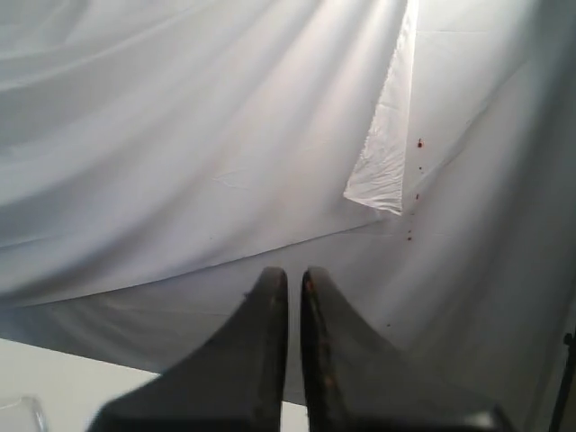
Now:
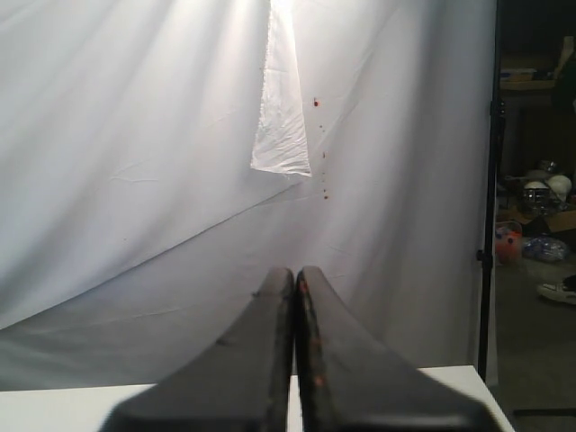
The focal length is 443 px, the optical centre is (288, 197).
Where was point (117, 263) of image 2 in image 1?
[199, 259]
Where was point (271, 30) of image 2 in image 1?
[390, 67]
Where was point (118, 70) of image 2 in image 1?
[240, 82]
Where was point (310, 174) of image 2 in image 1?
[401, 213]
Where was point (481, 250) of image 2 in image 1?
[571, 334]
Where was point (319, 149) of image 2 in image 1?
[413, 190]
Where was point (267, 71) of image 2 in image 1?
[380, 106]
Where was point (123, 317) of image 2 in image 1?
[193, 311]
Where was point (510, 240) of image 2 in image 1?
out of view
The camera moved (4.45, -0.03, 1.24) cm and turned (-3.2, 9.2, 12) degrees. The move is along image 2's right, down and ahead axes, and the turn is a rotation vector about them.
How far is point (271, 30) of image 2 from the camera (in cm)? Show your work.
Match in image 1: (390, 67)
Lens distortion: small
Corrected for the turn = (390, 67) rotated by (3.2, -9.2, -12) degrees = (287, 31)
Parallax in x = 287 − 271 = 16 px
Pixels from centre = 287 − 288 = -1 px
Depth = (focal length × move right − pixels from centre × move ahead) / parallax = (443 × 4.45 − (-1) × 1.24) / 16 = (1971.35 − (-1.24)) / 16 = 1972.59 / 16 = 123.3 cm
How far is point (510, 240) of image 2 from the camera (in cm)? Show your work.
Match in image 1: out of view, so can't triangulate
Depth ≈ 381.5 cm
